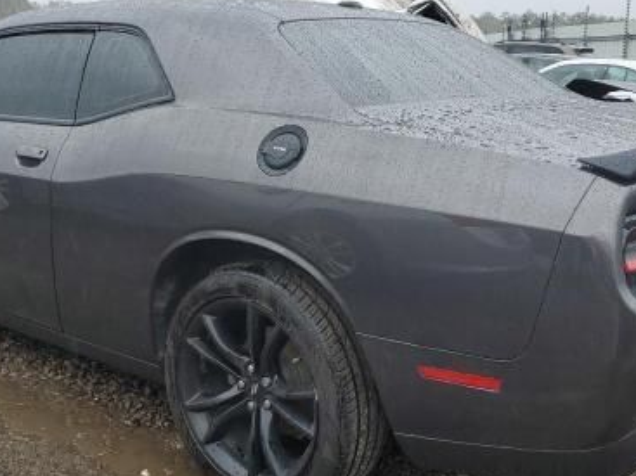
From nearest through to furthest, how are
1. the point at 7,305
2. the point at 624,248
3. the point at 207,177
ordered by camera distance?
the point at 624,248, the point at 207,177, the point at 7,305

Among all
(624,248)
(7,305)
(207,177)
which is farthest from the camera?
(7,305)

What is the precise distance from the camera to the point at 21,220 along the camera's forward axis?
2.96 meters

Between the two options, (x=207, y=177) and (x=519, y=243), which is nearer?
(x=519, y=243)

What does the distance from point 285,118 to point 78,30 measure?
1.14m

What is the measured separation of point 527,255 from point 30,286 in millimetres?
1951

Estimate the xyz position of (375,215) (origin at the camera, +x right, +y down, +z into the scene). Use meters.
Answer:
(0.14, -0.06, 2.08)

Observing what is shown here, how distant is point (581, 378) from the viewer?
187cm

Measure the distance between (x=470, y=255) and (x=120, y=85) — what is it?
1473mm

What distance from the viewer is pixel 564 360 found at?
187 cm

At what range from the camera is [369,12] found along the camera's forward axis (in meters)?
3.18

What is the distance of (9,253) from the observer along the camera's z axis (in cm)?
306

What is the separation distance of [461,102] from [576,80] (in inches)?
62.9

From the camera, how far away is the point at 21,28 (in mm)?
3270

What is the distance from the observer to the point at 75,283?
9.39 feet

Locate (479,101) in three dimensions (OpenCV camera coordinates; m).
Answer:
(0.53, -0.45, 2.73)

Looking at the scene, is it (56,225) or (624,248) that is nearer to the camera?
(624,248)

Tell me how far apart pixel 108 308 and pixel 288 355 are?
29.7 inches

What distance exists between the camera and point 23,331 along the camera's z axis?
3.24 metres

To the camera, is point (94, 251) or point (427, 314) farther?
point (94, 251)

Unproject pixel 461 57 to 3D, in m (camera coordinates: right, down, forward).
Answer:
(0.54, -0.68, 3.12)

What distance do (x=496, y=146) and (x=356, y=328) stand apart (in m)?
0.59

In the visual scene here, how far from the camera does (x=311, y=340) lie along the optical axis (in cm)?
223
